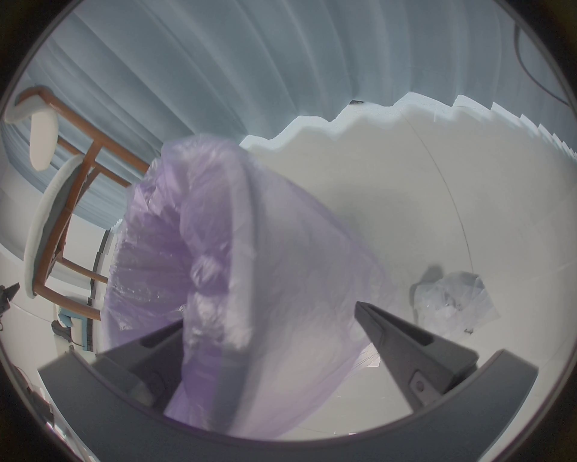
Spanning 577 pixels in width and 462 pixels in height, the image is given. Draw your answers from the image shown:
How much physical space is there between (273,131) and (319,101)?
174mm

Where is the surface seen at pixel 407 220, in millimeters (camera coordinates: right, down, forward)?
(219, -19, 240)

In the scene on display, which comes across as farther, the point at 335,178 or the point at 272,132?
the point at 272,132

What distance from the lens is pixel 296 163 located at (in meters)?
0.39

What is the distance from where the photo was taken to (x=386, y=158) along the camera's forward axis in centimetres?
30.1

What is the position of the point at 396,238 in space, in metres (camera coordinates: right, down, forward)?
(0.191, 0.012, 0.239)

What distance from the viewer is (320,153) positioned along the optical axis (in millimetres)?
368

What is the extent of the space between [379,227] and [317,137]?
0.30 meters

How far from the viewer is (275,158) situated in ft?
1.42

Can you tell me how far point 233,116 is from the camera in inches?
17.48

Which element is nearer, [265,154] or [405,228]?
[405,228]

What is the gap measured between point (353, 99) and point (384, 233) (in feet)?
1.43

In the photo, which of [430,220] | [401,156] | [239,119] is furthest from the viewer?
[239,119]

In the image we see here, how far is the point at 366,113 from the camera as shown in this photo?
14.79 inches

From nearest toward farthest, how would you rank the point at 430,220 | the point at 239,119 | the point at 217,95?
the point at 430,220 → the point at 217,95 → the point at 239,119

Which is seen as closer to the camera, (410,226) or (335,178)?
(410,226)

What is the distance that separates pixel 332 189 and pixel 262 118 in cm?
33.3

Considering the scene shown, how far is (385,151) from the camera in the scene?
0.31 m

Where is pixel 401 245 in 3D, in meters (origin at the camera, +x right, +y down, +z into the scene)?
(0.195, 0.025, 0.231)

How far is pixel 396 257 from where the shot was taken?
0.745ft

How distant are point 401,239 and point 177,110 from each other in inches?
25.54

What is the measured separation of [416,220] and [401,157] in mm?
160

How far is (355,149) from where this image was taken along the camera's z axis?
33.4 centimetres
